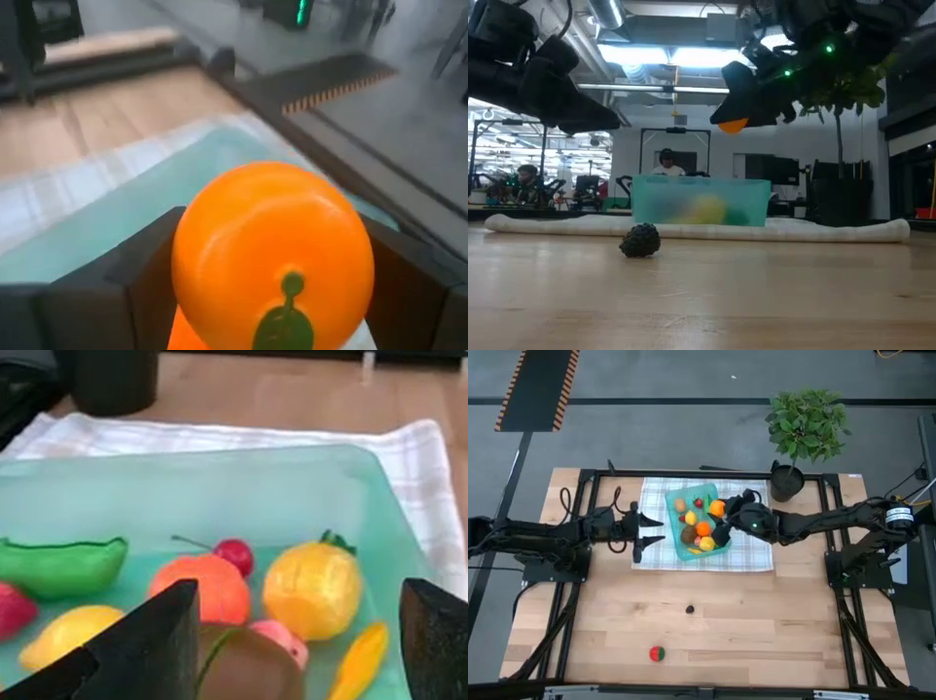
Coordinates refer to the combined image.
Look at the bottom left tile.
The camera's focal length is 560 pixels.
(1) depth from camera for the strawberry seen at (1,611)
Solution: 286 mm
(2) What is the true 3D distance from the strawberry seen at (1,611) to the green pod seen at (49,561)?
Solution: 37 mm
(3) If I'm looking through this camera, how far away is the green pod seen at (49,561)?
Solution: 309 mm
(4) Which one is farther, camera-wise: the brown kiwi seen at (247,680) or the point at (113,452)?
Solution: The point at (113,452)
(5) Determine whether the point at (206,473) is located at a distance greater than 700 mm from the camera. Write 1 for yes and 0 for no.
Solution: 0
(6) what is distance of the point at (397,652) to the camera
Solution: 281 mm
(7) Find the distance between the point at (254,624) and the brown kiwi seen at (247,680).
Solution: 52 mm
